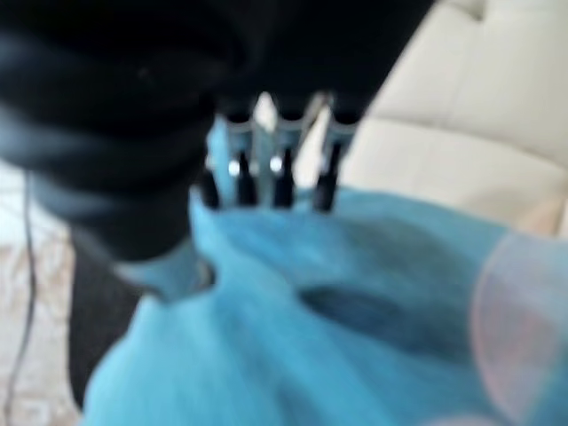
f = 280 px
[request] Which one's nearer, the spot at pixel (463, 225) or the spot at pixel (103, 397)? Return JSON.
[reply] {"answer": "spot at pixel (103, 397)"}
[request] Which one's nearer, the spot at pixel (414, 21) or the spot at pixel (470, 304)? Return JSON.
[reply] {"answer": "spot at pixel (414, 21)"}
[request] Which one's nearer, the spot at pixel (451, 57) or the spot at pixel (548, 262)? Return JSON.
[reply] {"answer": "spot at pixel (548, 262)"}
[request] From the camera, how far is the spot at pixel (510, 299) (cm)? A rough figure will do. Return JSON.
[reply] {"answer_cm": 14}
